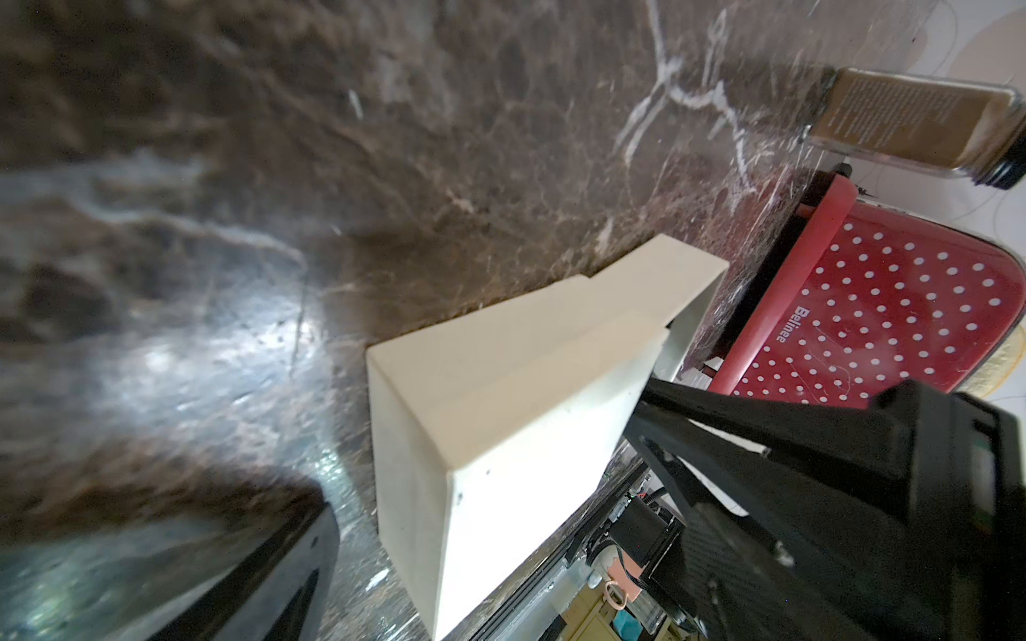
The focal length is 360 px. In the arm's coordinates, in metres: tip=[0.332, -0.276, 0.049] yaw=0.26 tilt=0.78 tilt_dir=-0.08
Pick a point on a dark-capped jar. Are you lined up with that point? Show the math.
Dark-capped jar: pixel (915, 123)
Spot straight below the gripper: (508, 523)
Offset right in the image ~ 0.309 m
Offset up in the image ~ 0.045 m
Image right, in the arm's axes = (cos(yaw), sin(yaw)) = (cos(0.26), sin(0.26)) = (0.966, 0.257)
Image up, in the arm's axes = (-sin(yaw), cos(yaw)) = (-0.257, 0.966)
Move = offset right * image right + offset up * image up = 0.309 * (0.966, 0.257) + 0.045 * (-0.257, 0.966) = (0.287, 0.123) m
New position = tip + move = (0.332, -0.276) + (0.287, 0.123) = (0.619, -0.153) m
Length of the move = sqrt(0.287**2 + 0.123**2) = 0.312 m
Lined up (within 0.02 m)? 0.312 >= 0.02, so no
